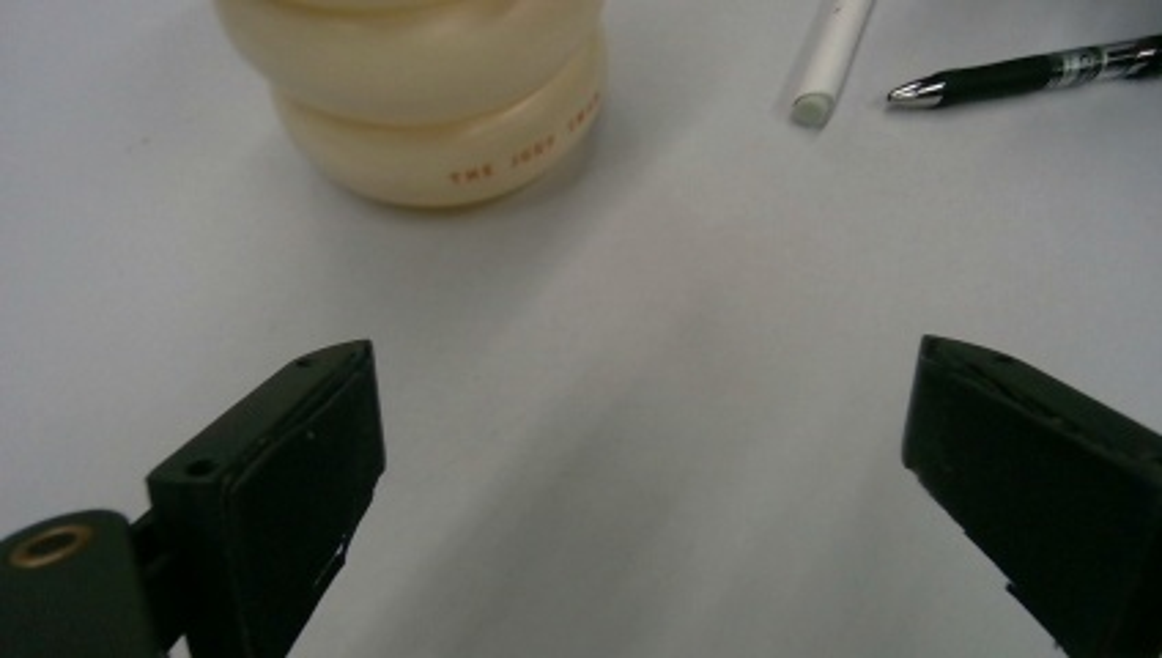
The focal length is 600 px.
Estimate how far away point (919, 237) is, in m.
0.178
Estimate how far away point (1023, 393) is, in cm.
7.3
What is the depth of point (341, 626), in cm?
13.2
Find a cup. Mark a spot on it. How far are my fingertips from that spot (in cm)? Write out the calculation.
Where the fingertips would meet: pixel (632, 368), depth ~ 11.4 cm
Cup: pixel (423, 94), depth ~ 13.6 cm
Ahead = object depth - fingertip depth = 13.6 - 11.4 = 2.2 cm
Right of the fingertips ~ -4.6 cm
Down from the fingertips ~ -6.1 cm
Distance = sqrt(ahead**2 + right**2 + down**2) = sqrt(2.2**2 + (-4.6)**2 + (-6.1)**2) = 8.0 cm
